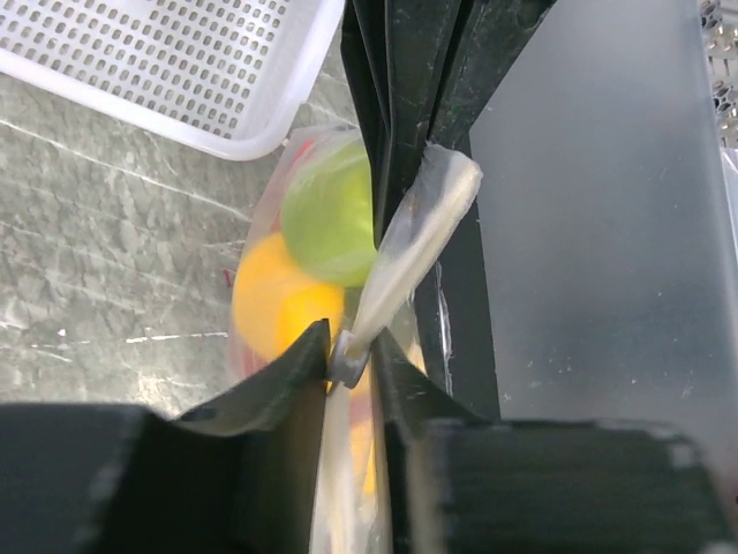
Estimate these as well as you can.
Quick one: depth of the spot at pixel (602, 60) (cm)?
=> 55.2
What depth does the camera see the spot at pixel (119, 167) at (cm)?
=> 37.3
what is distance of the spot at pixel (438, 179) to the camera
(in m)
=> 0.122
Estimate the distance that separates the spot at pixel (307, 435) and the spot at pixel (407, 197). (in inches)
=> 2.9
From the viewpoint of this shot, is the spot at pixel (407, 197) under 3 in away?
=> nope
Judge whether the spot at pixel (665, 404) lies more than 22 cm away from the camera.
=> yep
